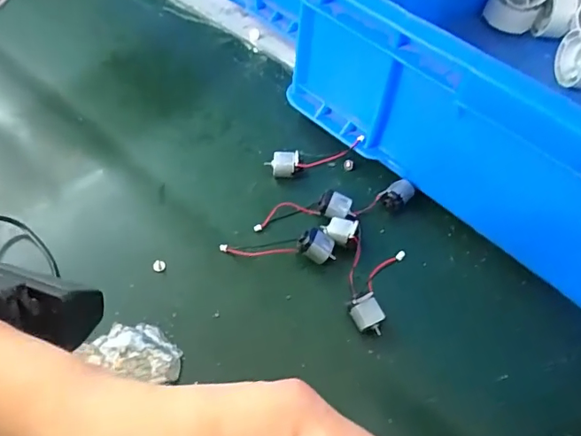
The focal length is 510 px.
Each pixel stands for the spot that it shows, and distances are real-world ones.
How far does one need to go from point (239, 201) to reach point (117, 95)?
17.5 centimetres

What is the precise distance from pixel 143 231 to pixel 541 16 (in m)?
0.452

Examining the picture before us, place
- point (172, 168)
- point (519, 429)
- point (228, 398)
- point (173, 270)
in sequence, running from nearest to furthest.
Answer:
point (228, 398)
point (519, 429)
point (173, 270)
point (172, 168)

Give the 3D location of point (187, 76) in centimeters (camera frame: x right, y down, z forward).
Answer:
(-9.7, -13.3, 48.0)

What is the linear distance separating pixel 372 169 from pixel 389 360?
0.504ft

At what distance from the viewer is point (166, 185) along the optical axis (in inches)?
15.95

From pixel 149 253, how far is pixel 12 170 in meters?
0.145

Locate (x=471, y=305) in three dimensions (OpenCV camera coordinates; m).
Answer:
(0.126, 0.061, 0.355)

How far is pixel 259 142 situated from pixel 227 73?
95 millimetres

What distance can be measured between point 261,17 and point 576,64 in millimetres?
304

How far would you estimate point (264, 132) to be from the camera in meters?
0.431

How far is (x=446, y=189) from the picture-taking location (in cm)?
37.3

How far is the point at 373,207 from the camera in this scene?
0.388 meters

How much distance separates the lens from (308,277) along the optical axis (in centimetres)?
36.0

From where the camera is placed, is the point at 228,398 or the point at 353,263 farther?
the point at 353,263

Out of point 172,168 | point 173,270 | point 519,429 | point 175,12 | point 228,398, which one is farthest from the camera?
point 175,12

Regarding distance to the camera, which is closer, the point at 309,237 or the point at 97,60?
the point at 309,237

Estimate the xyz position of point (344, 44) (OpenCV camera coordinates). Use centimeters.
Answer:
(3.9, -12.3, 36.1)

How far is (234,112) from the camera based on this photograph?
1.470 ft

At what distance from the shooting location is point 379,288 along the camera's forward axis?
1.162 feet

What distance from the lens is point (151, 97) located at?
466 mm

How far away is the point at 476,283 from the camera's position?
1.191 ft
